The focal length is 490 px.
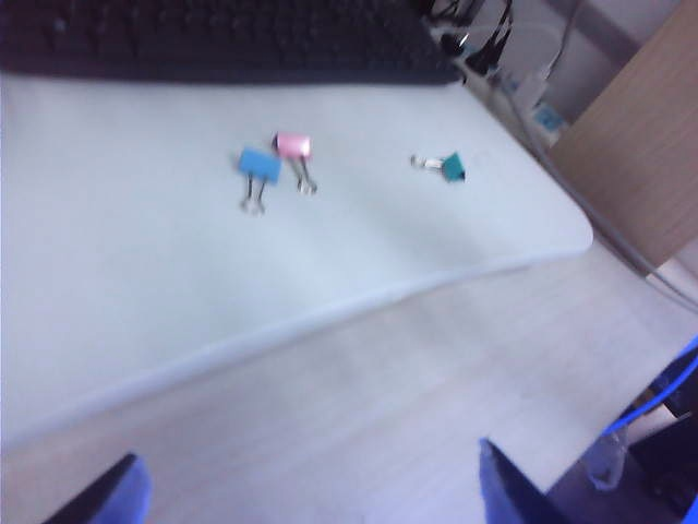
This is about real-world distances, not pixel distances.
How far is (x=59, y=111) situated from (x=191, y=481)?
216 millimetres

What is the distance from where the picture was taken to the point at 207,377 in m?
0.28

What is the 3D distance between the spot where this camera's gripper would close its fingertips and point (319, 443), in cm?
20.7

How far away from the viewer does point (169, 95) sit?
1.099 ft

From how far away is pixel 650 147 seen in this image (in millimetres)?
577

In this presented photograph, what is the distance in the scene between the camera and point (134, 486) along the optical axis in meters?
0.09

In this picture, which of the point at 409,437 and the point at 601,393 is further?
the point at 601,393

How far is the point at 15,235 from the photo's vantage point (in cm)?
22.5

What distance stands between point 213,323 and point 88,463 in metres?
0.09

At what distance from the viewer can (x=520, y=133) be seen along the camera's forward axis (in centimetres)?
68.7

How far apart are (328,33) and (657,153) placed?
400mm

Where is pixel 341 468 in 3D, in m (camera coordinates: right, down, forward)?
(-0.010, 0.119, 0.287)

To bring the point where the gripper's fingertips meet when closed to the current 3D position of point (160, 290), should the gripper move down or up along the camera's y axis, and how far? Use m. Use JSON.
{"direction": "up", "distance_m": 0.025}

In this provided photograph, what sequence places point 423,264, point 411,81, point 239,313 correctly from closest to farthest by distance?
point 239,313
point 423,264
point 411,81

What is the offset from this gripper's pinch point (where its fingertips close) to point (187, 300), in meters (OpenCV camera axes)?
(-0.075, -0.020, 0.149)

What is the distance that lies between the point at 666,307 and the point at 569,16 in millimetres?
438

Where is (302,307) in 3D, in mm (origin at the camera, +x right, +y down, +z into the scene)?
(-31, 24, 274)

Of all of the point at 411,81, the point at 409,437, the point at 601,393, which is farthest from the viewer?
the point at 411,81

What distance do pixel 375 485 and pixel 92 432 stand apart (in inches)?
6.10

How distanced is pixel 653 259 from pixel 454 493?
440 millimetres

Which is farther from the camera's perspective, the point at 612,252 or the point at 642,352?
the point at 612,252

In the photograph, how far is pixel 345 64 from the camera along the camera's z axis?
1.433 feet

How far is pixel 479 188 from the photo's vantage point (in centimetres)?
44.8

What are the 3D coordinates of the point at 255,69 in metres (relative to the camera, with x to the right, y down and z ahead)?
(-0.077, -0.146, 0.375)

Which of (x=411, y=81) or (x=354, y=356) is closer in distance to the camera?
(x=354, y=356)

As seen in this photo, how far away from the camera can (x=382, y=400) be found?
329 mm

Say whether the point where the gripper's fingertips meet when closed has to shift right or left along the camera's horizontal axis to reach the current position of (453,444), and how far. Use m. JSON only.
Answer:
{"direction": "right", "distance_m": 0.073}
